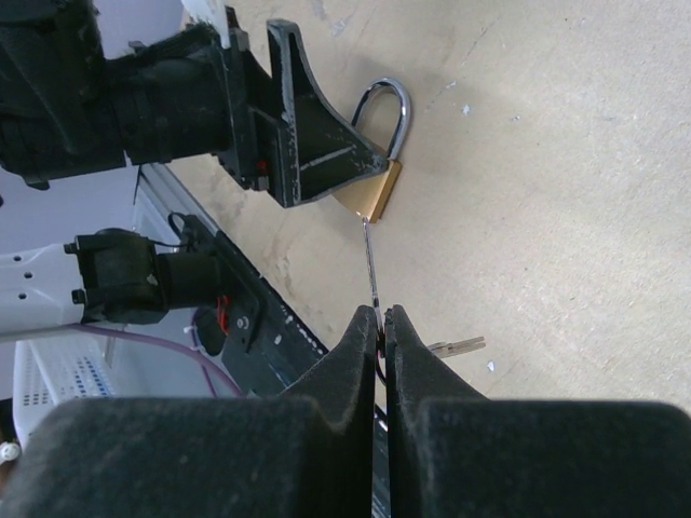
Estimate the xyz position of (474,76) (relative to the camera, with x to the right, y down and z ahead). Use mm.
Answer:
(82, -115, 291)

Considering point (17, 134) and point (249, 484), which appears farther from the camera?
point (17, 134)

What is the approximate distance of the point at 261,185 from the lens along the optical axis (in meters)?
0.291

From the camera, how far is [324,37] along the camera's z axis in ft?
1.323

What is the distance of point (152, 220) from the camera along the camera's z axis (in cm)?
71.8

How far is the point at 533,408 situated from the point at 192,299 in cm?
51.9

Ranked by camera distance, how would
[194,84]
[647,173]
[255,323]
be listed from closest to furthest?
[647,173] < [194,84] < [255,323]

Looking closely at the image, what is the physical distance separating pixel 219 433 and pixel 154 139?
0.259 metres

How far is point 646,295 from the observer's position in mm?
219

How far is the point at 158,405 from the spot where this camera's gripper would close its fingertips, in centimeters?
11.6

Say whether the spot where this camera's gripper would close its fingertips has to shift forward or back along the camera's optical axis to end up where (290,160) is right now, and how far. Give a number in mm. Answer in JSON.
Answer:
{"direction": "forward", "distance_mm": 120}

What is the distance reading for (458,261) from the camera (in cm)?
30.6

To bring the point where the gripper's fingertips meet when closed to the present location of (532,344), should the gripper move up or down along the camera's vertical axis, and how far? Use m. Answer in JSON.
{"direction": "down", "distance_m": 0.033}

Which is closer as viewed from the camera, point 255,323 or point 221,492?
point 221,492

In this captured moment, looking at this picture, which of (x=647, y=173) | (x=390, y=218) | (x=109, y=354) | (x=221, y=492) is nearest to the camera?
(x=221, y=492)

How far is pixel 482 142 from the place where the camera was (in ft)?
0.947

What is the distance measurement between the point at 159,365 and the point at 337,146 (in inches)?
21.90

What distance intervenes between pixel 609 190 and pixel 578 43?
81mm

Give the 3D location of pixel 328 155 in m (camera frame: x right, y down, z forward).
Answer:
(-0.010, -0.065, 0.297)

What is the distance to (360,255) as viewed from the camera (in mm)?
380

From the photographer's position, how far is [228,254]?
53.9 centimetres

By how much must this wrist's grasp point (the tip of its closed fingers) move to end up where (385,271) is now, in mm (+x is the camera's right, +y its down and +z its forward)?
(20, -8, 210)

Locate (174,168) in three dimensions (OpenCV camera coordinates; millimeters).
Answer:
(-231, -123, 663)

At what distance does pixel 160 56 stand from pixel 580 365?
284 mm

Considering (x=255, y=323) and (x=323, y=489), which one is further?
(x=255, y=323)

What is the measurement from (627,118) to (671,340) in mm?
112

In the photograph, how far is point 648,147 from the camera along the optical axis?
21.6 cm
